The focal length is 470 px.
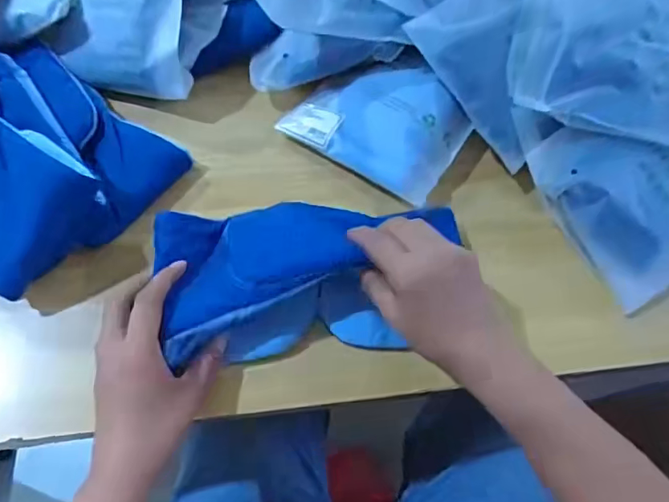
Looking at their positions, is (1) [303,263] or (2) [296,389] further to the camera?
(2) [296,389]

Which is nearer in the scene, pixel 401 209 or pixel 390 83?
pixel 401 209

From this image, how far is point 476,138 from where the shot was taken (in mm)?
466

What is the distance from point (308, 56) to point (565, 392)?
37.4cm

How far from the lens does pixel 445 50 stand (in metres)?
0.45

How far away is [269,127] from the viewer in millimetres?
485

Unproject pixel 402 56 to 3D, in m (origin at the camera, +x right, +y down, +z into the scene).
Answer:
(0.069, -0.198, 0.482)

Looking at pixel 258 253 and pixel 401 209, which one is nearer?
pixel 258 253

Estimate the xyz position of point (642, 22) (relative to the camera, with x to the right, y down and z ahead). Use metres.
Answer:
(0.255, -0.190, 0.394)

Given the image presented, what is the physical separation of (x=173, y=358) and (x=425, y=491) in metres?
0.31

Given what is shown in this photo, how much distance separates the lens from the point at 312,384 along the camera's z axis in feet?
1.61

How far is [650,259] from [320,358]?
31.8 cm

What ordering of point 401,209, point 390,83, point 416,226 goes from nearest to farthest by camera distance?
point 416,226 → point 401,209 → point 390,83

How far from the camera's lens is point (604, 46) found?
1.296ft

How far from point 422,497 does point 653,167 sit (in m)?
0.39

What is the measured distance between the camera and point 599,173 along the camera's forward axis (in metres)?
0.42

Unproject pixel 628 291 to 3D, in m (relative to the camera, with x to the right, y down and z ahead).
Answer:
(0.258, 0.036, 0.418)

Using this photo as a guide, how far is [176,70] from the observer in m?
0.45

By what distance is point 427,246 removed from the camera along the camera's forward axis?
0.33m

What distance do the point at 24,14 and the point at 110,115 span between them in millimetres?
125

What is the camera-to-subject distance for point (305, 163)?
18.14 inches

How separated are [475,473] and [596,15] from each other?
446mm

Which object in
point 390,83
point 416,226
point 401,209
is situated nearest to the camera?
point 416,226
